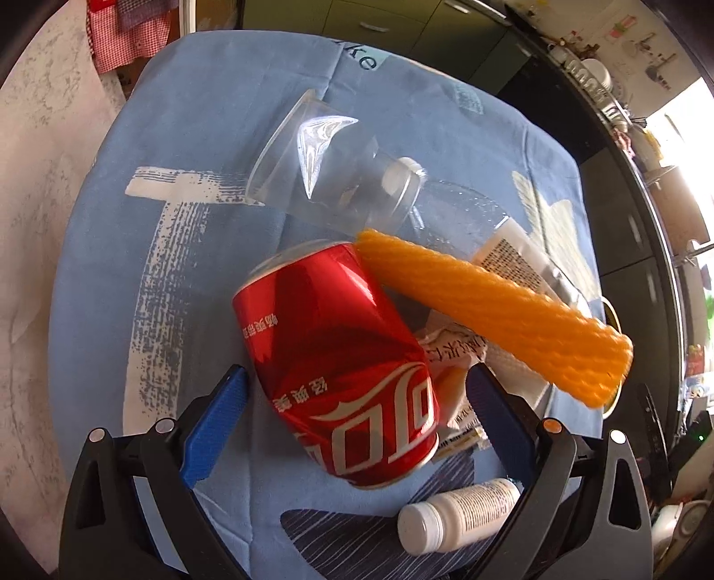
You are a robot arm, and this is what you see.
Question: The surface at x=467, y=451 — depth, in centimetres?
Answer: Close to 17.3 cm.

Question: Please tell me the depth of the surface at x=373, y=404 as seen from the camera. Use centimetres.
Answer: About 10.3 cm from the camera.

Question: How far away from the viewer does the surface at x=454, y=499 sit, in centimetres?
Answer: That's 13.6 cm.

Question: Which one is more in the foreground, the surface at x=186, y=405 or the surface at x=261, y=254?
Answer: The surface at x=186, y=405 is in front.

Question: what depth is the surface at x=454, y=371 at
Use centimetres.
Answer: I'd say 13.4 cm.

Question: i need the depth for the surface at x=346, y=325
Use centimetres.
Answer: It's 10.8 cm away.

